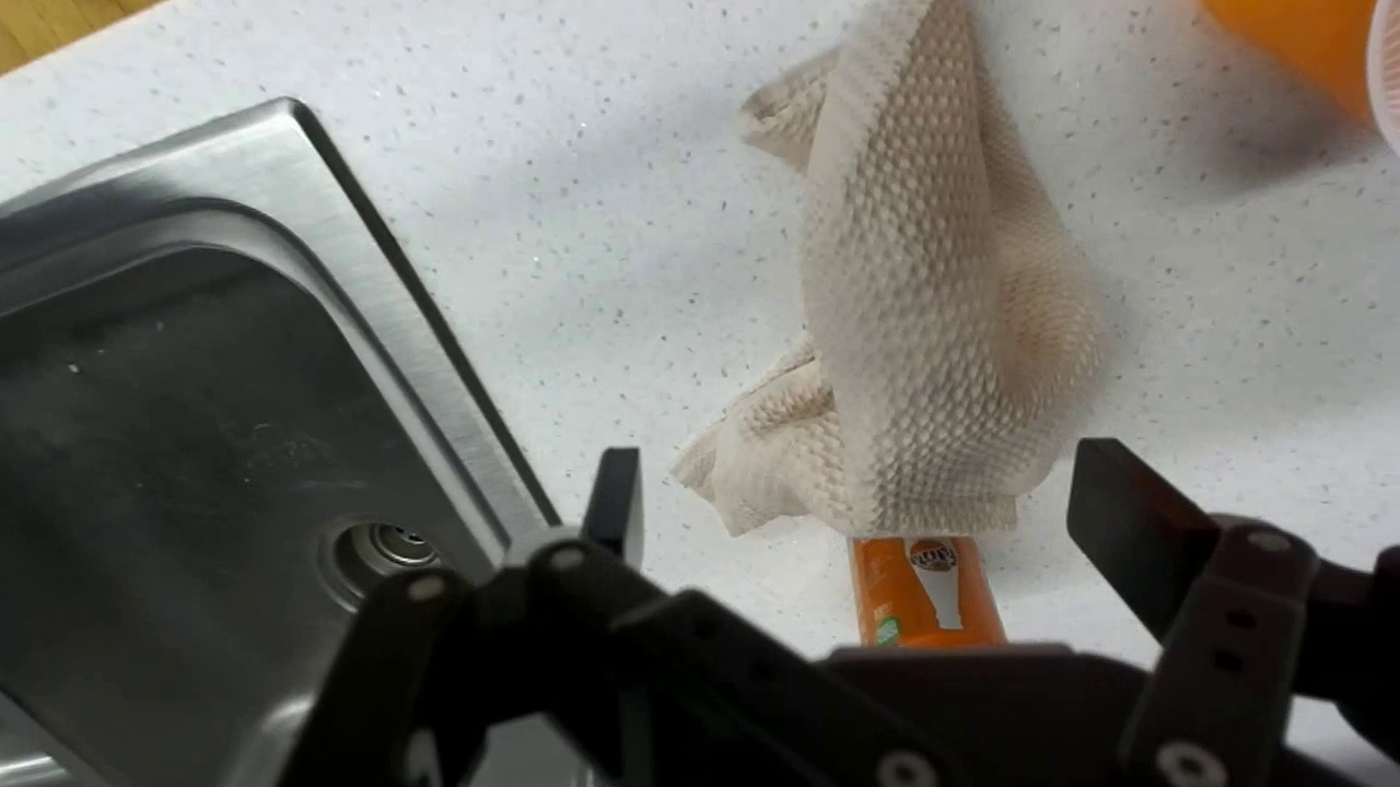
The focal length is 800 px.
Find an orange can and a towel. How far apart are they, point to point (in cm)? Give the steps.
Orange can: at (925, 608), depth ≈ 32.9 cm
Towel: at (891, 435), depth ≈ 26.8 cm
Offset across the image ≈ 7.9 cm
Depth offset = 32.9 - 26.8 = 6.1 cm
Total distance = √(offset across the image² + depth offset²) = √(7.9² + 6.1²) = 10.0 cm
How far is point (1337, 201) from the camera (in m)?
0.295
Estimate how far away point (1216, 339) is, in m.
0.327
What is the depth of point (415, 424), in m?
0.379
